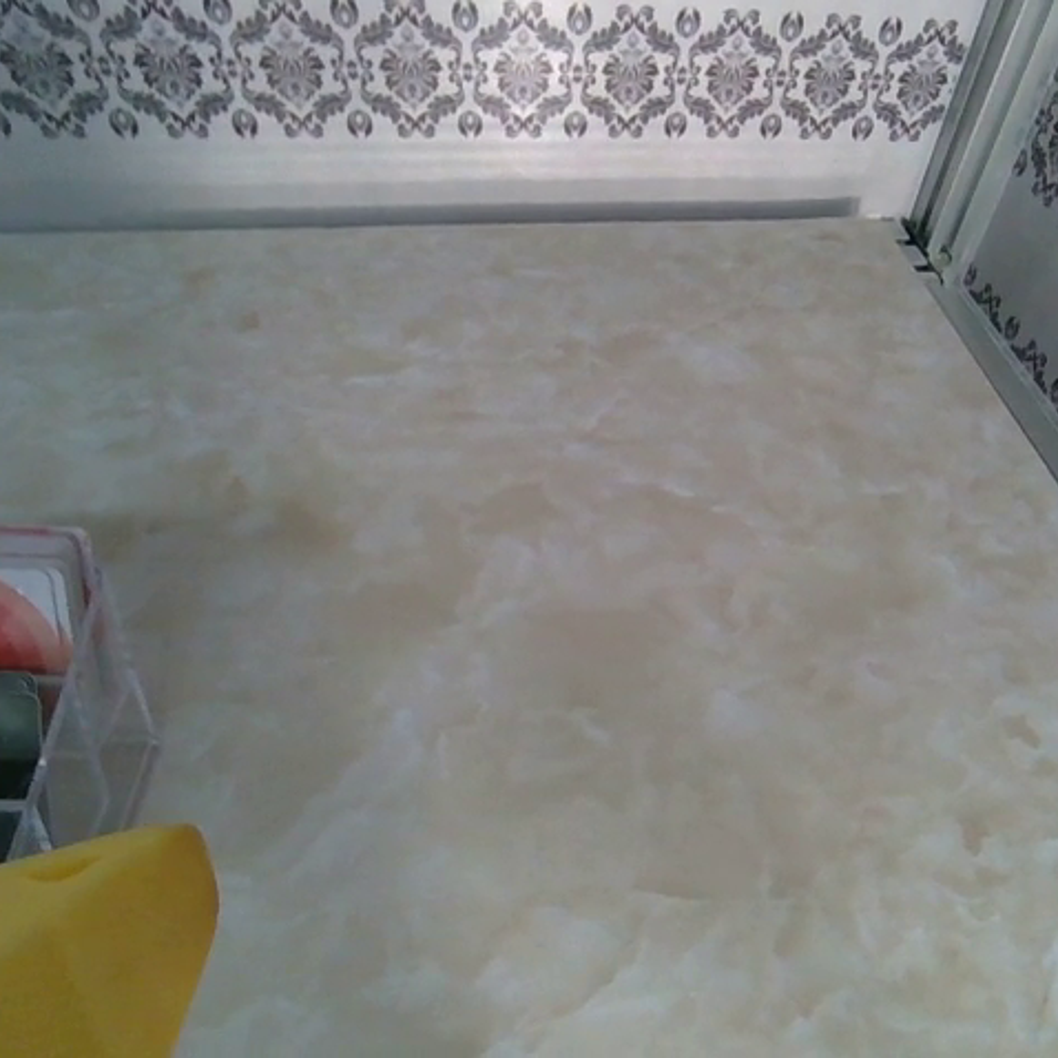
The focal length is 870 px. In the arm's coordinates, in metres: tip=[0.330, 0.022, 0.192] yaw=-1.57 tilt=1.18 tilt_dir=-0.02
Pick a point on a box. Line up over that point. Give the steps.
Box: pixel (32, 687)
Spot straight below the gripper: below the picture
Error right in the picture ~ -0.153 m
Error up in the picture ~ 0.086 m
Picture right, in the arm's axes = (cos(yaw), sin(yaw)) = (cos(-1.57), sin(-1.57)) = (0.001, -1.000)
Picture up, in the arm's axes = (-sin(yaw), cos(yaw)) = (1.000, 0.001)
Move = error right * picture right + error up * picture up = -0.153 * (0.001, -1.000) + 0.086 * (1.000, 0.001) = (0.086, 0.153) m
Target = tip + move = (0.330, 0.022) + (0.086, 0.153) = (0.416, 0.175) m
Distance to move = sqrt(0.086**2 + 0.153**2) = 0.176 m
Already lined up (within 0.02 m)? 0.176 >= 0.02, so no
